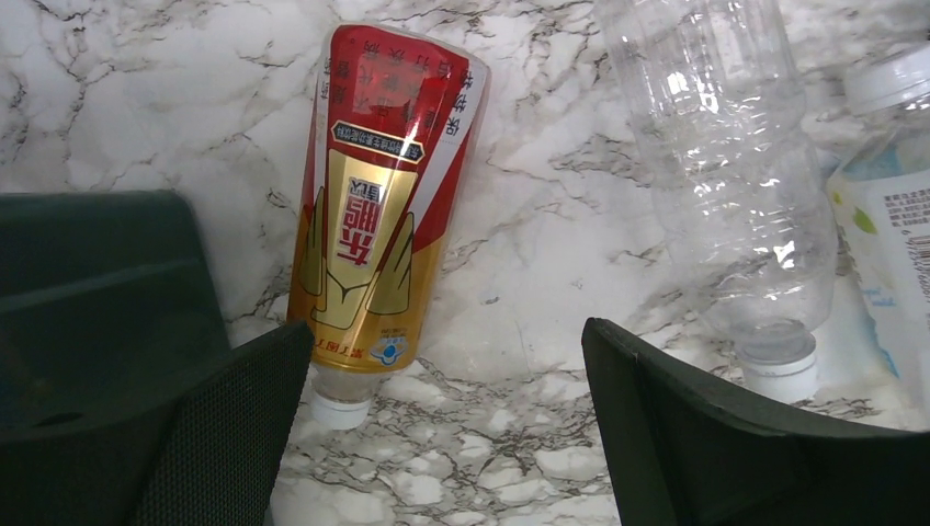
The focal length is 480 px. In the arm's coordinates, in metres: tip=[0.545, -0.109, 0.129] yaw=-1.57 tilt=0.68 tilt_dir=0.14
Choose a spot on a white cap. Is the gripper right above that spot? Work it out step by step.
White cap: at (883, 84)
Spot straight below the gripper: (474, 262)
Error right in the image ≈ 0.162 m
Error up in the image ≈ 0.082 m
Image right, in the arm's axes = (cos(yaw), sin(yaw)) = (cos(-1.57), sin(-1.57)) = (0.001, -1.000)
Image up, in the arm's axes = (-sin(yaw), cos(yaw)) = (1.000, 0.001)
Move = error right * image right + error up * image up = 0.162 * (0.001, -1.000) + 0.082 * (1.000, 0.001) = (0.082, -0.162) m
Target = tip + move = (0.545, -0.109) + (0.082, -0.162) = (0.627, -0.271) m
Length of the move = sqrt(0.082^2 + (-0.162)^2) = 0.182 m
Lined up (within 0.02 m)? 0.182 >= 0.02, so no
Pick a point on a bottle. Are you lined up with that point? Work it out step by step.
Bottle: at (699, 52)
Spot straight below the gripper: (474, 262)
Error right in the image ≈ 0.105 m
Error up in the image ≈ 0.104 m
Image right, in the arm's axes = (cos(yaw), sin(yaw)) = (cos(-1.57), sin(-1.57)) = (0.001, -1.000)
Image up, in the arm's axes = (-sin(yaw), cos(yaw)) = (1.000, 0.001)
Move = error right * image right + error up * image up = 0.105 * (0.001, -1.000) + 0.104 * (1.000, 0.001) = (0.104, -0.105) m
Target = tip + move = (0.545, -0.109) + (0.104, -0.105) = (0.649, -0.214) m
Length of the move = sqrt(0.104^2 + (-0.105)^2) = 0.148 m
Lined up (within 0.02 m)? 0.148 >= 0.02, so no
